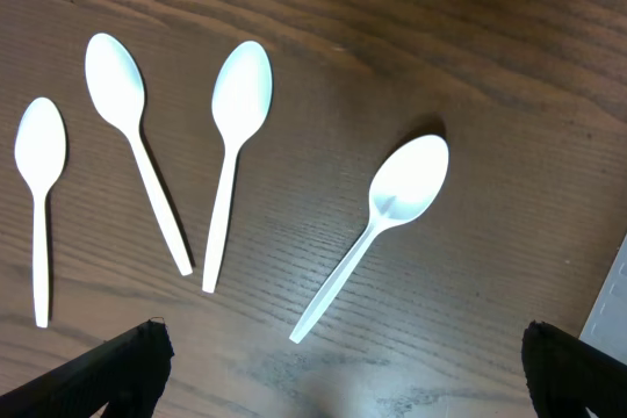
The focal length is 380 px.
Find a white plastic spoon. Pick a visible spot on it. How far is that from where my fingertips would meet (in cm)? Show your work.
Where the fingertips would meet: at (338, 343), depth ≈ 9.5 cm
White plastic spoon: at (410, 178), depth ≈ 22.6 cm
Ahead = object depth - fingertip depth = 22.6 - 9.5 = 13.1 cm
Right of the fingertips ≈ 4.2 cm
Down from the fingertips ≈ -5.3 cm
Distance = sqrt(ahead^2 + right^2 + down^2) = sqrt(13.1^2 + 4.2^2 + (-5.3)^2) = 14.7 cm
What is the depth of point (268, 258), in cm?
25.7
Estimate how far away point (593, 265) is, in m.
0.23
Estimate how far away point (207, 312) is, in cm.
27.0
